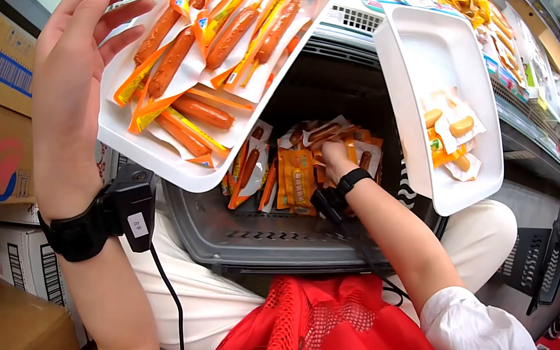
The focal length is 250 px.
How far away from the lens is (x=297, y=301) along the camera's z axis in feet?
1.00

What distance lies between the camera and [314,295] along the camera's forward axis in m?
0.35

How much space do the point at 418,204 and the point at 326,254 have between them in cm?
23.1

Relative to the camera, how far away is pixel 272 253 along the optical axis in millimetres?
335

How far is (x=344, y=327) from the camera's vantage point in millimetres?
237

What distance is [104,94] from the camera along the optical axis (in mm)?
261

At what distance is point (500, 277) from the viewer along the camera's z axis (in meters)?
0.73

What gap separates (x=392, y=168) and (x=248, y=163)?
35.8 centimetres

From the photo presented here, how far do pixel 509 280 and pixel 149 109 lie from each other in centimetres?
141.3

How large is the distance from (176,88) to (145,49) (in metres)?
0.07

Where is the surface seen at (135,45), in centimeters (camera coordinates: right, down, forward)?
(-19.2, -18.4, 26.0)

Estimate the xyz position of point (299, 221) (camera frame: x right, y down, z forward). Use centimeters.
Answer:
(5.3, 12.2, 64.4)

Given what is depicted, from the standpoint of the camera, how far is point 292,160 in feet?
1.99

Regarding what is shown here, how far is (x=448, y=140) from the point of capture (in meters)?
0.34

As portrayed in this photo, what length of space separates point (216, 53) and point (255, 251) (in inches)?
10.78

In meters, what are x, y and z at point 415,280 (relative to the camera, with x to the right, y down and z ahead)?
(0.165, 0.122, 0.245)

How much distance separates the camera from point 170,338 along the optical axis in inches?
9.12
